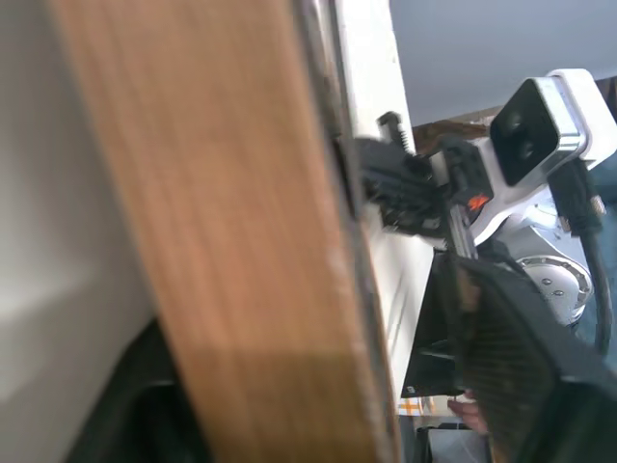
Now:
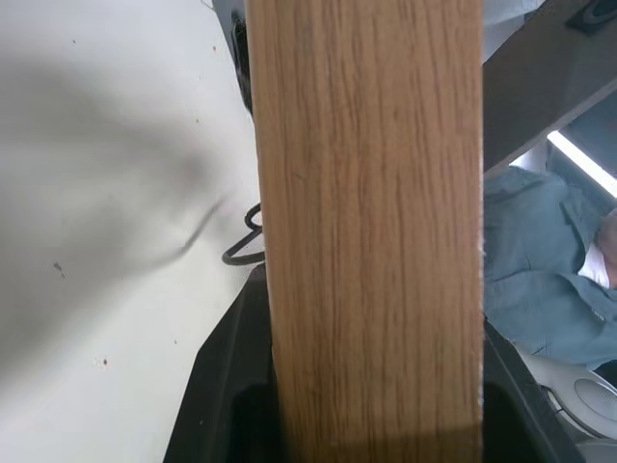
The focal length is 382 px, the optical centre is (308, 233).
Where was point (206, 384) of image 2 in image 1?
on the gripper
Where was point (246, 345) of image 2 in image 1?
on the gripper
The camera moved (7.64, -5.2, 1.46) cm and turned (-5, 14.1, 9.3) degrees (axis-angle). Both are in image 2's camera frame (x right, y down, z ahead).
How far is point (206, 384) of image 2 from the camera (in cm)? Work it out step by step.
In image 1: it moves with the camera, so can't triangulate
Depth ≈ 6.1 cm
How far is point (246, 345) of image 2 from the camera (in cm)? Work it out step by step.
In image 1: it moves with the camera, so can't triangulate
Depth ≈ 6.8 cm
